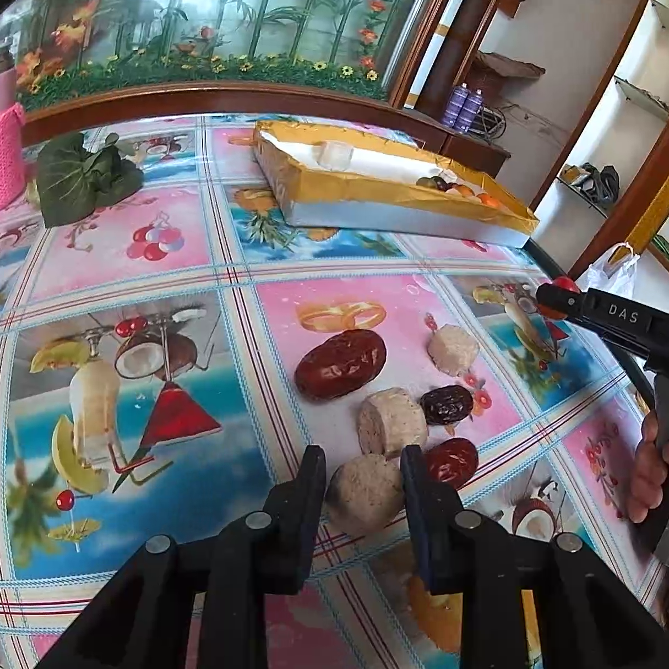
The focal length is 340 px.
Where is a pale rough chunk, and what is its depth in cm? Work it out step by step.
Location: (452, 349)
Opposite edges: (433, 336), (471, 364)
Span in the image = sqrt((471 - 433)**2 + (364 - 336)**2) = 47 px
Actual span ~ 2.7 cm
Distance = focal length * actual span / span in the image = 340 * 2.7 / 47 = 19.5 cm
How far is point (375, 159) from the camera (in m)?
0.372
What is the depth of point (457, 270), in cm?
26.6
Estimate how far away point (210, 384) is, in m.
0.140
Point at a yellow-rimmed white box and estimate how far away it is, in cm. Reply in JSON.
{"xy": [375, 192], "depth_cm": 22.7}
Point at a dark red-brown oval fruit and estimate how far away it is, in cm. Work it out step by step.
Location: (351, 359)
Opposite edges: (299, 390), (383, 339)
Span in the image = sqrt((383 - 299)**2 + (390 - 339)**2) = 98 px
Actual span ~ 4.5 cm
Distance = focal length * actual span / span in the image = 340 * 4.5 / 98 = 15.6 cm
